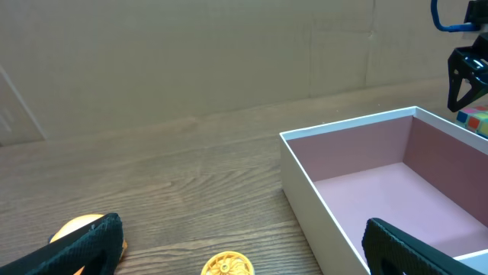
If a sonar at the camera pinged, whose echo would come back first, the yellow disc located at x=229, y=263 or the multicoloured cube located at x=471, y=119?
=> the yellow disc
Asked to hand over the left-hand one of the two as seen in the picture, which would you give, the yellow disc or the multicoloured cube located at x=471, y=119?
=> the yellow disc
Starting your eye at the multicoloured cube located at x=471, y=119 in the image and moving it to the yellow disc, does your gaze move left or right?
=> left
If the photo were rotated 90 degrees clockwise, which would be further left: the multicoloured cube located at x=471, y=119 or the yellow disc?
=> the yellow disc
Applying a synthetic depth-of-field filter focused right near the lens, which would lose less detail, the multicoloured cube located at x=471, y=119 or the yellow disc?
=> the yellow disc
